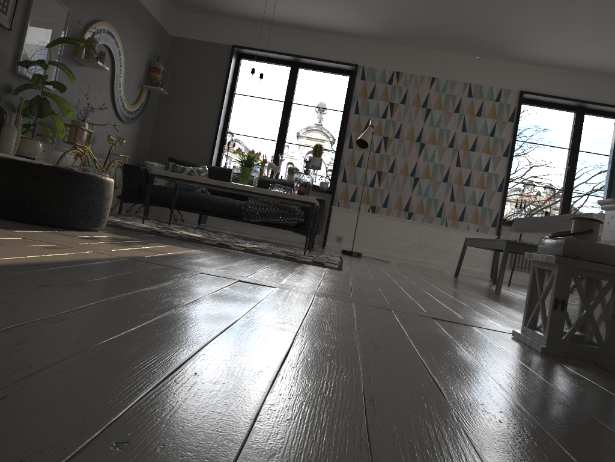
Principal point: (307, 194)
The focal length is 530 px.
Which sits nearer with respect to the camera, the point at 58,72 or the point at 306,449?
the point at 306,449

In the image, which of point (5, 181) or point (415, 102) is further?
point (415, 102)

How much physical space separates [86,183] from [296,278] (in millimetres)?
1369

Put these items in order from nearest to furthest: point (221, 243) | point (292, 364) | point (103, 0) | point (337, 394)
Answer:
point (337, 394) < point (292, 364) < point (221, 243) < point (103, 0)

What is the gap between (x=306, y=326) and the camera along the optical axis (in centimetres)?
146

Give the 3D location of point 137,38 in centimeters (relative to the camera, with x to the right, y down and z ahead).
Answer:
(-215, -198, 673)

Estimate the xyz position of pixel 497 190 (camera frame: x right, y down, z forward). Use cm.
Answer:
(260, -5, 728)

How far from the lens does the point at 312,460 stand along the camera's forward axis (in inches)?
24.8

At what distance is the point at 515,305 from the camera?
349 cm

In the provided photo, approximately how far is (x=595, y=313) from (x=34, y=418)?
5.69 ft

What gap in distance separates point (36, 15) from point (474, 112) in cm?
544

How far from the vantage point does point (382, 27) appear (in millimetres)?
6985

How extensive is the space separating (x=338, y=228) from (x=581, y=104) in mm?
3765

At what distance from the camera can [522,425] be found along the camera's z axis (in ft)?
3.00

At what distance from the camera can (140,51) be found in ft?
22.6

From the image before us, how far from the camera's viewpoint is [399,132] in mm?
7427

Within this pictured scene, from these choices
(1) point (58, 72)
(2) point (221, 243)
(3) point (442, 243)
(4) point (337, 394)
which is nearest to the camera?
(4) point (337, 394)

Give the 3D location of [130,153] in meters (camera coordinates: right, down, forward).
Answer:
(-2.37, -0.55, 7.12)

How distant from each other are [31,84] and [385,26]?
431cm

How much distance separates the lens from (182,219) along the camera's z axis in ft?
24.4

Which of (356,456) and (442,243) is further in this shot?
(442,243)

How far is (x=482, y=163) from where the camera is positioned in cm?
732

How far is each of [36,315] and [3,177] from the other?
2.20 metres
